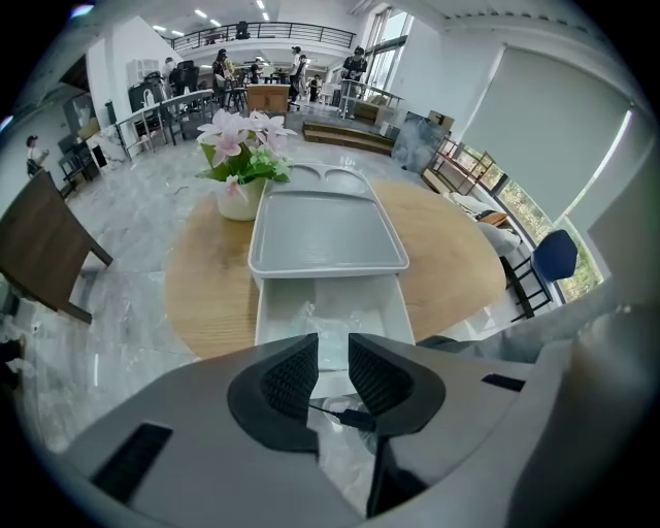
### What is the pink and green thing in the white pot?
A plant with pink flowers

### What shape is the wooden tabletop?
Round

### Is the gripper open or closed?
The gripper is partly open, with a narrow gap between its black fingers.

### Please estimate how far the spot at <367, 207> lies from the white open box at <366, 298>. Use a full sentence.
Going straight from the spot at <367, 207> to the white open box at <366, 298> covers 15.4 centimeters.

